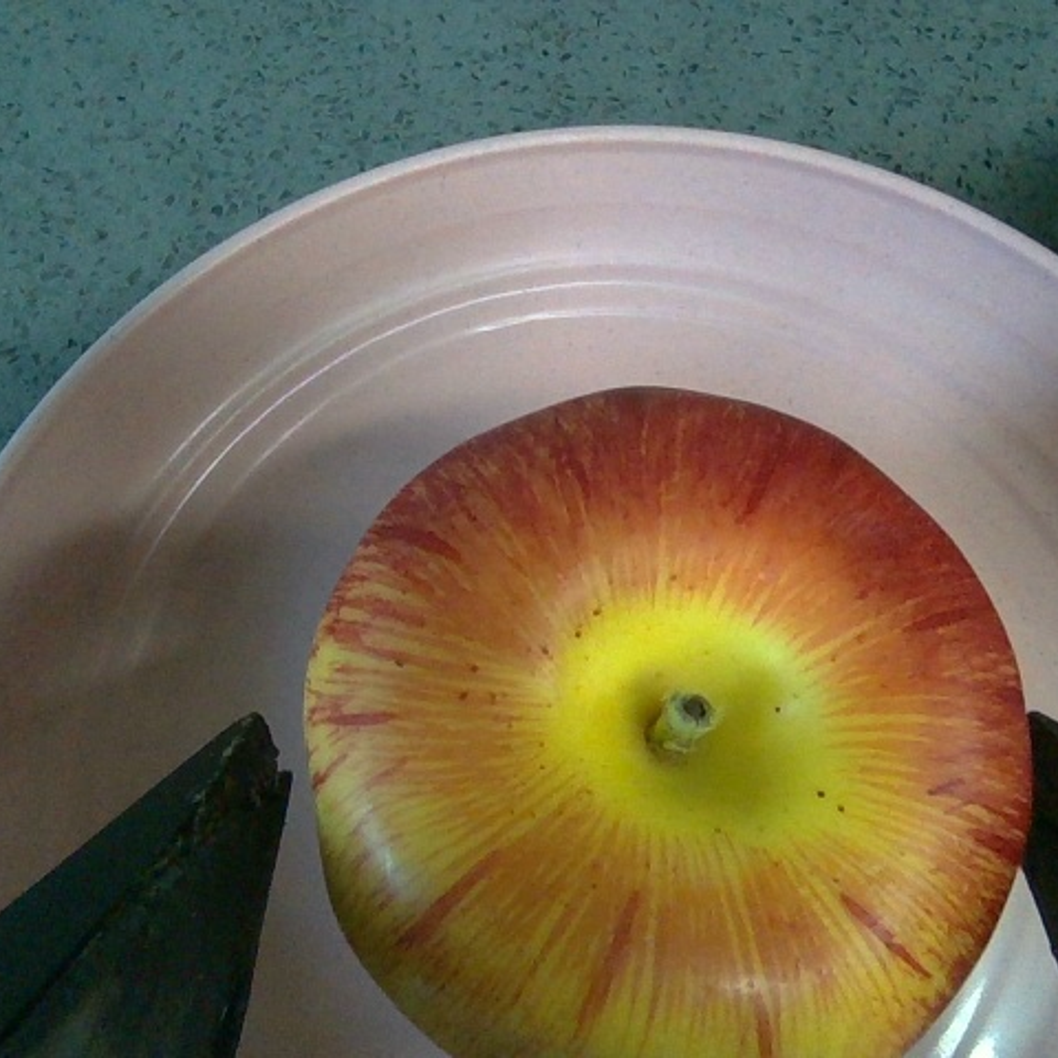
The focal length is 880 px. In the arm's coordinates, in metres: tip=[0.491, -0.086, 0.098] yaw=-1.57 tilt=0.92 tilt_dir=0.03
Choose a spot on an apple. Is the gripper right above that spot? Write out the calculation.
Apple: at (671, 730)
Going straight down, the gripper lands at: (625, 727)
Error right in the image ≈ 0.002 m
Error up in the image ≈ -0.005 m
Image right, in the arm's axes = (cos(yaw), sin(yaw)) = (cos(-1.57), sin(-1.57)) = (0.001, -1.000)
Image up, in the arm's axes = (-sin(yaw), cos(yaw)) = (1.000, 0.001)
Move = error right × image right + error up × image up = 0.002 × (0.001, -1.000) + (-0.005) × (1.000, 0.001) = (-0.005, -0.002) m
New position = tip + move = (0.491, -0.086) + (-0.005, -0.002) = (0.486, -0.088) m
Distance to move = √((-0.005)² + (-0.002)²) = 0.005 m
Lined up (within 0.02 m)? 0.005 < 0.02, so yes
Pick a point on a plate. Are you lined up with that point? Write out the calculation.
Plate: at (175, 505)
Going straight down, the gripper lands at: (625, 727)
Error right in the image ≈ -0.069 m
Error up in the image ≈ 0.039 m
Image right, in the arm's axes = (cos(yaw), sin(yaw)) = (cos(-1.57), sin(-1.57)) = (0.001, -1.000)
Image up, in the arm's axes = (-sin(yaw), cos(yaw)) = (1.000, 0.001)
Move = error right × image right + error up × image up = -0.069 × (0.001, -1.000) + 0.039 × (1.000, 0.001) = (0.039, 0.069) m
New position = tip + move = (0.491, -0.086) + (0.039, 0.069) = (0.530, -0.017) m
Distance to move = √(0.039² + 0.069²) = 0.079 m
Lined up (within 0.02 m)? 0.079 ≥ 0.02, so no
